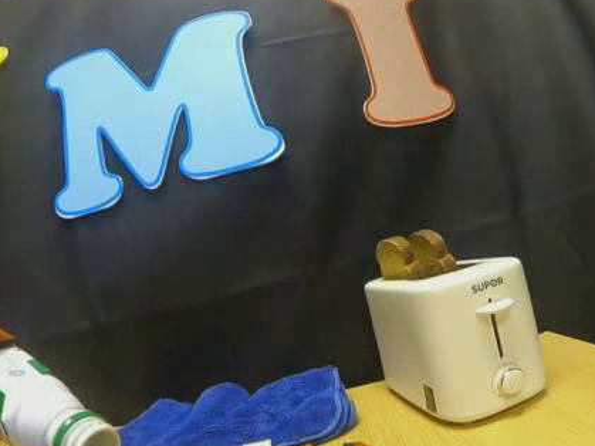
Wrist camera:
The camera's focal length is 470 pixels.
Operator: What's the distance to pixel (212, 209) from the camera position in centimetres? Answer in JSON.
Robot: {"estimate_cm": 66.6}
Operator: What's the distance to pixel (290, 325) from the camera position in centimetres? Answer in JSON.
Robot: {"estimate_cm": 64.4}
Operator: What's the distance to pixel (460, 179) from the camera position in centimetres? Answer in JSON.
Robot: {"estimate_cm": 69.6}
